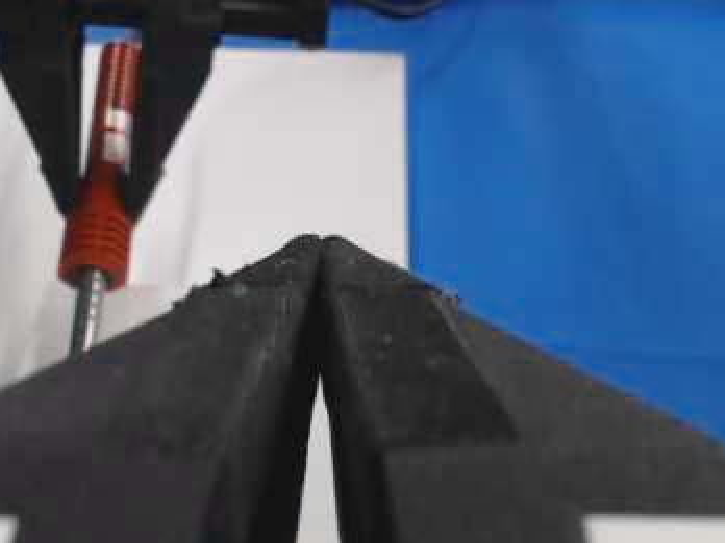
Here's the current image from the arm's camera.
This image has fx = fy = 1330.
In terms of depth, which comes first from the camera: the point at (615,148) or the point at (469,398)? Answer in JSON. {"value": "point at (469,398)"}
In terms of depth, which comes first from the camera: the point at (78,61) or the point at (192,144)? Answer in JSON. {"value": "point at (78,61)"}
In terms of depth, which comes first from the camera: the point at (494,48) or the point at (205,473)? Answer in JSON. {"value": "point at (205,473)"}
